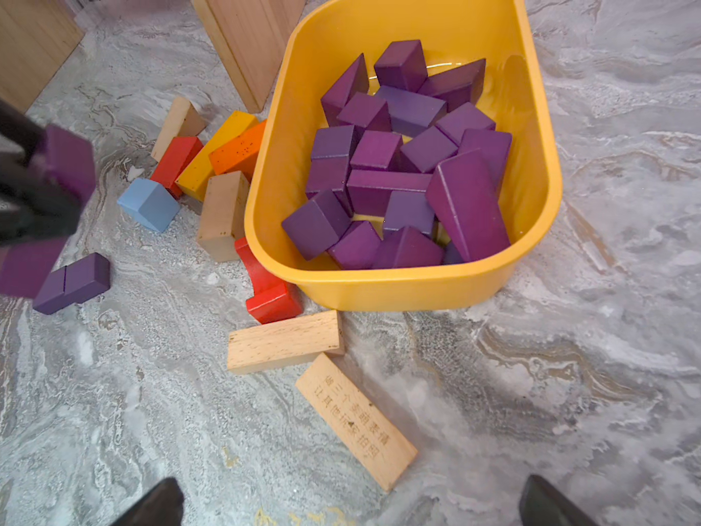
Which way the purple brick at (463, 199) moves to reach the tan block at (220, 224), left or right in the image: left.
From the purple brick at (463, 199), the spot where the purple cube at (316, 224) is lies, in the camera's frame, 83 millimetres to the left, 8 millimetres down and 27 millimetres forward.
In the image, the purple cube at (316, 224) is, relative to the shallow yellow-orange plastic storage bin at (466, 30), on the left.
